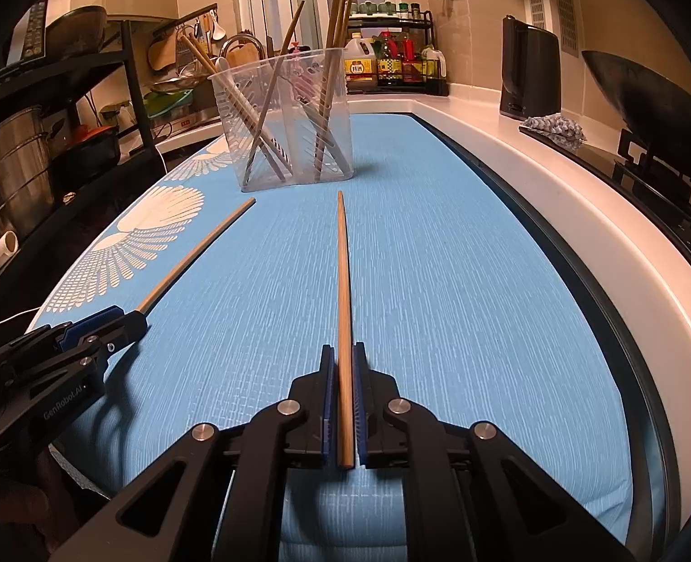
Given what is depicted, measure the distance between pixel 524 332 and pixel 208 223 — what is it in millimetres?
283

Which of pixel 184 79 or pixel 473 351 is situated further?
pixel 184 79

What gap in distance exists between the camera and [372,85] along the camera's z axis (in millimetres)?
900

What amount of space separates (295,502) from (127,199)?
102.7cm

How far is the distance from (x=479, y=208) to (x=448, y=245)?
0.252 feet

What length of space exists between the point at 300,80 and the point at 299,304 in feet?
0.761

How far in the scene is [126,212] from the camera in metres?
0.307

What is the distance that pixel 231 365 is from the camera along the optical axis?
129 mm

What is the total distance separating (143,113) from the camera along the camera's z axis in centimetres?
57.5

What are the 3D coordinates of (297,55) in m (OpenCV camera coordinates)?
(-0.047, -0.228, 0.210)

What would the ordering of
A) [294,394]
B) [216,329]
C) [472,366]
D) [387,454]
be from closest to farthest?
1. [387,454]
2. [294,394]
3. [472,366]
4. [216,329]

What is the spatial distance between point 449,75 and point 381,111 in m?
0.456

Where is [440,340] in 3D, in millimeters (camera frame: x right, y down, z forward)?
(48, 30, 133)

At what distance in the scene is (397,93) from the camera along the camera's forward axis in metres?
0.898

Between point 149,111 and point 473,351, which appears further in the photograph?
point 149,111

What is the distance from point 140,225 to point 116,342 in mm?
230

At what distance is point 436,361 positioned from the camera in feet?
0.407

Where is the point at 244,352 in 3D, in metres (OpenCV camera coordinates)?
(-0.052, 0.037, 0.135)

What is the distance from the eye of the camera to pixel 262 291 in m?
0.169

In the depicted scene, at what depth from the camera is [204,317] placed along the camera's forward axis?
0.156 metres

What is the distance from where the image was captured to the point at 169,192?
0.353 metres

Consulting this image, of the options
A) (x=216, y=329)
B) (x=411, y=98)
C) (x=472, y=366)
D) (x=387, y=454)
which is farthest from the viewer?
(x=411, y=98)

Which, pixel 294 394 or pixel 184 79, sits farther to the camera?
pixel 184 79
